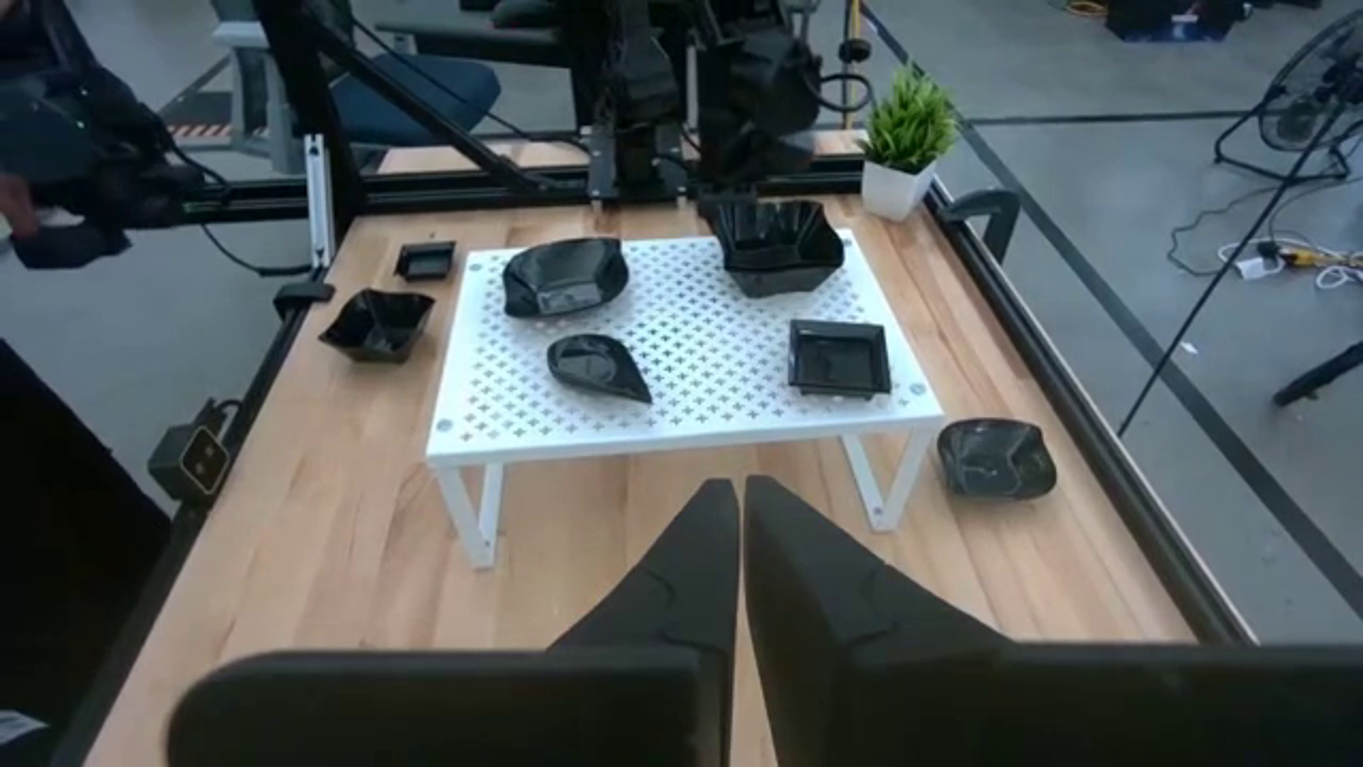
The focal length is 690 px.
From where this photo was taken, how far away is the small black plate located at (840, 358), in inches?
17.4

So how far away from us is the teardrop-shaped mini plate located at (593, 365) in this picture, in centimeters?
43.0

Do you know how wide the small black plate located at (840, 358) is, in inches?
2.4

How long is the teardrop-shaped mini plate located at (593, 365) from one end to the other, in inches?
2.4

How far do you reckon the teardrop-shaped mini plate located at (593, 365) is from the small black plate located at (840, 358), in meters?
0.157

